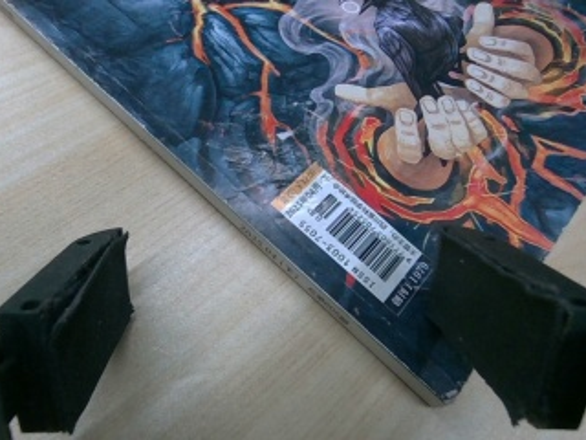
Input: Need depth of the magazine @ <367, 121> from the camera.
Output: 12.7 centimetres
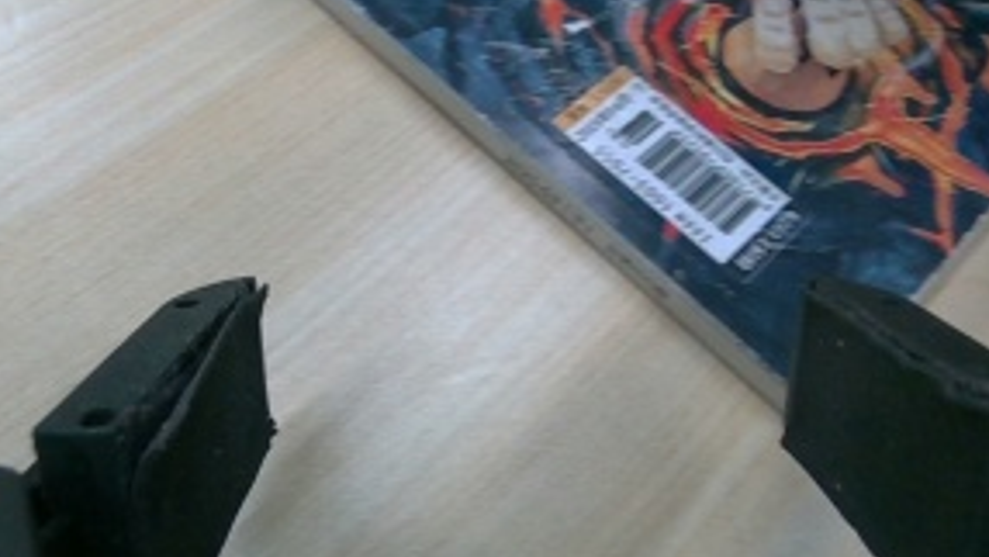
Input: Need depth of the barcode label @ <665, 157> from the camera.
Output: 13.2 centimetres
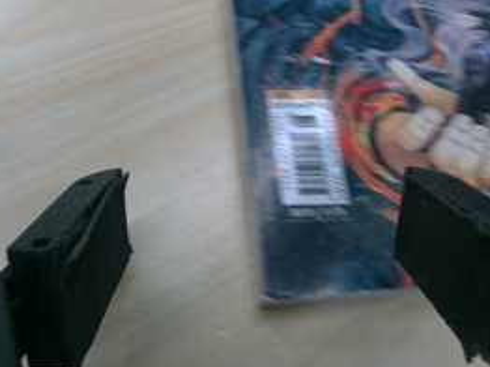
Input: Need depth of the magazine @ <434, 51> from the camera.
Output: 15.1 centimetres
